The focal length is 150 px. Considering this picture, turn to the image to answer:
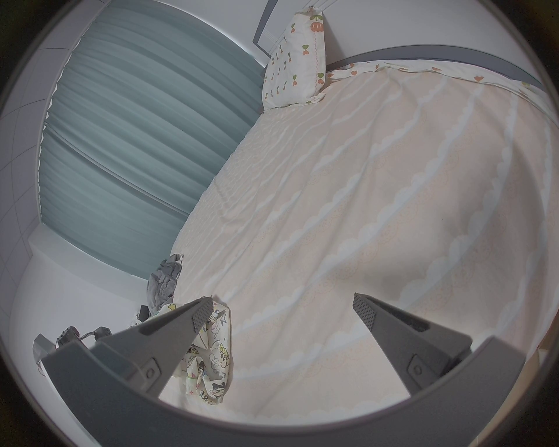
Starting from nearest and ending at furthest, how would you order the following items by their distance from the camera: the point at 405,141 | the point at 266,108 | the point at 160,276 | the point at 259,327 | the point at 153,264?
the point at 405,141
the point at 259,327
the point at 160,276
the point at 266,108
the point at 153,264

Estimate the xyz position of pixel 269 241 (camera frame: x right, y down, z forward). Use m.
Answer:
(-0.017, 0.030, 0.264)

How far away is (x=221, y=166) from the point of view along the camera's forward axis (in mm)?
1425

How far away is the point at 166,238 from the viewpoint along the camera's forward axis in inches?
65.38

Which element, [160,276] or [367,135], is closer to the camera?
[367,135]

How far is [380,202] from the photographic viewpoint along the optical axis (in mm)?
152

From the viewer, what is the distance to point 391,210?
13.9cm

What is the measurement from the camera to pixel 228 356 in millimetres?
209

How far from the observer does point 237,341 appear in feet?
0.714

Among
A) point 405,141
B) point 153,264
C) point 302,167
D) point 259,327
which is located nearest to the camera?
point 405,141

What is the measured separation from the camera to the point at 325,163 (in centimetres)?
24.4

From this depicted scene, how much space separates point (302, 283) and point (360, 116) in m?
0.320

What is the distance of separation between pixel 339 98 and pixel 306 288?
1.558 ft

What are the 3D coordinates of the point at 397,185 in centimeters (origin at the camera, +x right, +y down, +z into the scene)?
(13.6, -4.4, 14.3)

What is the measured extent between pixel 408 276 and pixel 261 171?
43.4 centimetres

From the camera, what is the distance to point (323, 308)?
150mm

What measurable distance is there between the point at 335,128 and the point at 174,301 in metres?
0.941

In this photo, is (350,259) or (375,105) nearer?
(350,259)

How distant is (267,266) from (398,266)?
0.184 meters

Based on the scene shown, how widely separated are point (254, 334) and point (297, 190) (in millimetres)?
253

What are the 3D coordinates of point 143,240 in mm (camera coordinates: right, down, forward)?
(-1790, 222, 1570)

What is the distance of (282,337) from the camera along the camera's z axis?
16.6 centimetres

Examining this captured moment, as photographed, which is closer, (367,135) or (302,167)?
(367,135)
